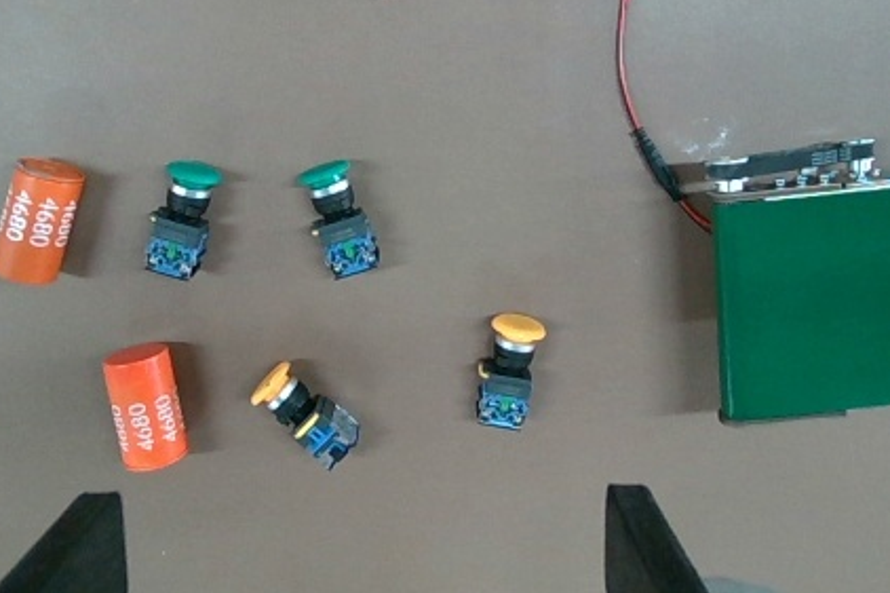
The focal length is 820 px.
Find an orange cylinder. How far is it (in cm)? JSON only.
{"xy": [28, 241], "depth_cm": 55.5}
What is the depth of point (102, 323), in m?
0.61
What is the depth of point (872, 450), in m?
0.62
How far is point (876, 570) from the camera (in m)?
0.64
